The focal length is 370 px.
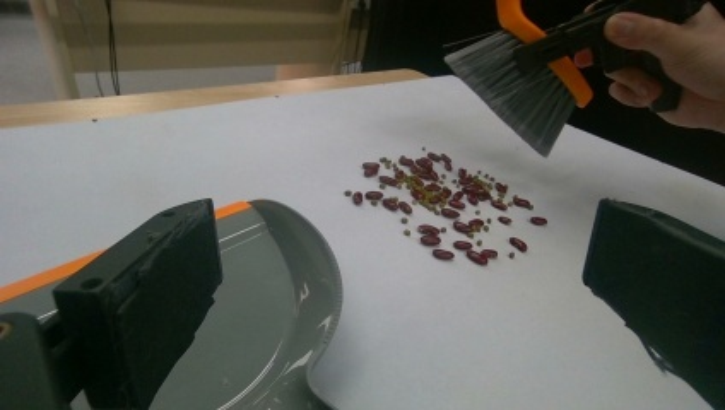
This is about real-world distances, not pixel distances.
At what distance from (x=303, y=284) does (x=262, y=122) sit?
241 millimetres

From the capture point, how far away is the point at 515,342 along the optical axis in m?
0.22

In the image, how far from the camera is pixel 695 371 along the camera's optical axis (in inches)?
2.66

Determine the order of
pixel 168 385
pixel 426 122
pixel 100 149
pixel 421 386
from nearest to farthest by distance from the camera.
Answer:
pixel 168 385, pixel 421 386, pixel 100 149, pixel 426 122

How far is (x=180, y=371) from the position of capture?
16.7 centimetres

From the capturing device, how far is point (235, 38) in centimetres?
146.2

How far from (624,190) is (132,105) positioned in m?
0.58

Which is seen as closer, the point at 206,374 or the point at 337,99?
the point at 206,374

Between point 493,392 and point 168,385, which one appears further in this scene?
point 493,392

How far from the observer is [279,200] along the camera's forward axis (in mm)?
290

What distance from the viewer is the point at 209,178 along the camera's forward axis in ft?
0.97

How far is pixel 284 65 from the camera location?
1.65 m

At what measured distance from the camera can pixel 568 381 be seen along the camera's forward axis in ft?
0.66

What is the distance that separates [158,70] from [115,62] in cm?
13.4

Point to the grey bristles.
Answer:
[517,84]

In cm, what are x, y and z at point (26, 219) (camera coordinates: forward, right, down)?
(22.5, -20.5, 1.0)

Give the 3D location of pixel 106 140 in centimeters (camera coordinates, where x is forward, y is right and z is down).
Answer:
(31.4, -21.7, -5.4)

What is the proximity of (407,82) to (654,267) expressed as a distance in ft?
1.95
